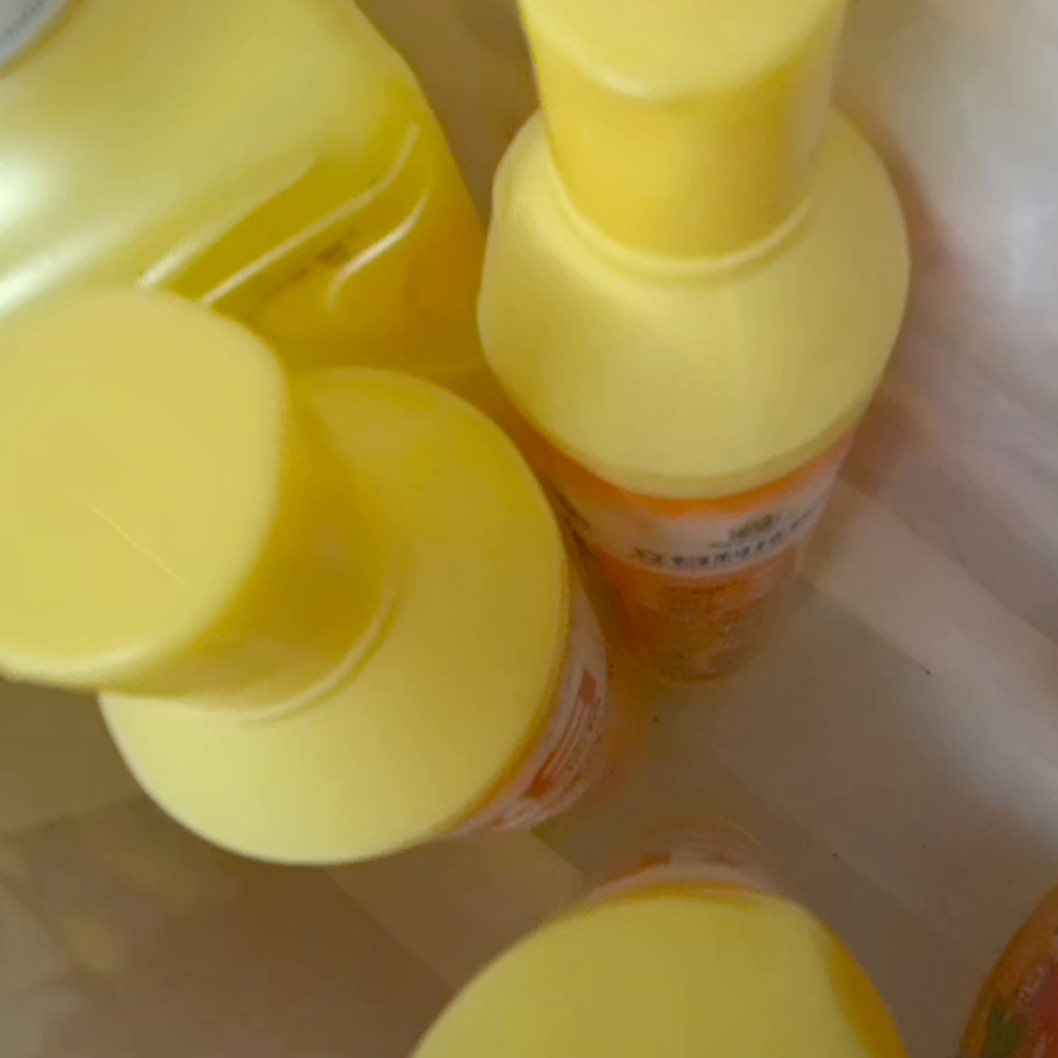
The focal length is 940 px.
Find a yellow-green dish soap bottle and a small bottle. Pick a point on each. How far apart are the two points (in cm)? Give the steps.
Yellow-green dish soap bottle: pixel (49, 73), depth: about 9.2 cm
Small bottle: pixel (695, 243), depth: about 9.0 cm
Difference across the image: about 6.5 cm
Depth difference = 9.2 - 9.0 = 0.2 cm
Straight-line distance = sqrt(difference across the image^2 + depth difference^2) = sqrt(6.5^2 + 0.2^2) = 6.5 cm
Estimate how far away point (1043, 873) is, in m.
0.288
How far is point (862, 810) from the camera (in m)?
0.292
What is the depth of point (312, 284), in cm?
11.2
